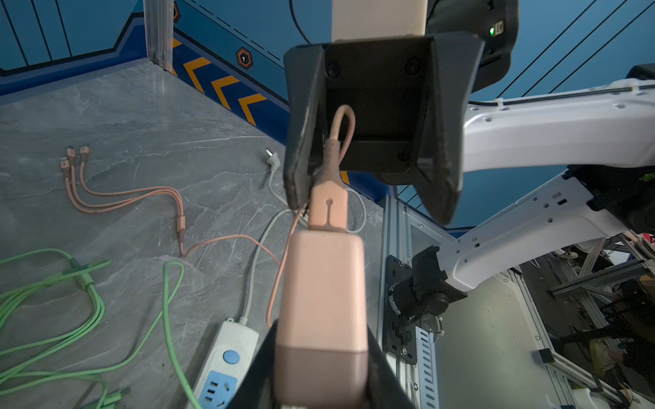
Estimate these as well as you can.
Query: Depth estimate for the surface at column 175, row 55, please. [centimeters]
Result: 62.0 cm
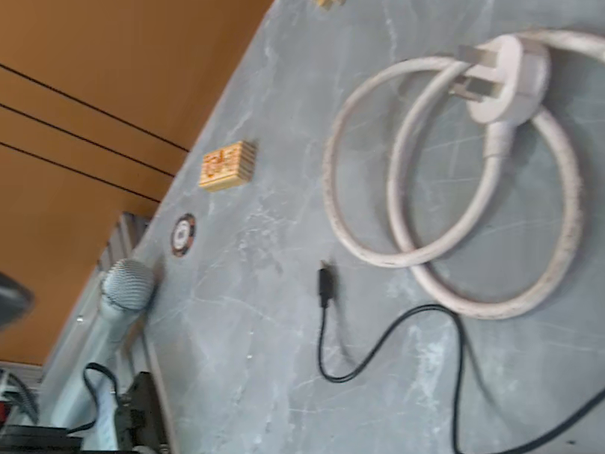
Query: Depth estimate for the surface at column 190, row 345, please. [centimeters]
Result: 42.3 cm
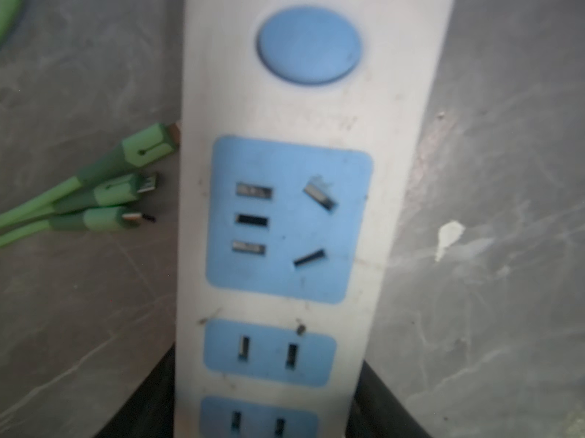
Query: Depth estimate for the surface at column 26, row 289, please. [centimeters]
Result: 8.8 cm
